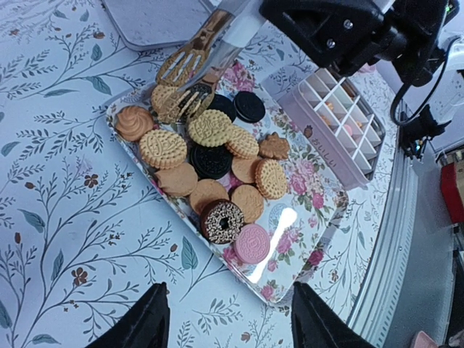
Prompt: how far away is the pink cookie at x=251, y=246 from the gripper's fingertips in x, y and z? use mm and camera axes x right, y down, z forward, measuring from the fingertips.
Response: (23, 28, 161)

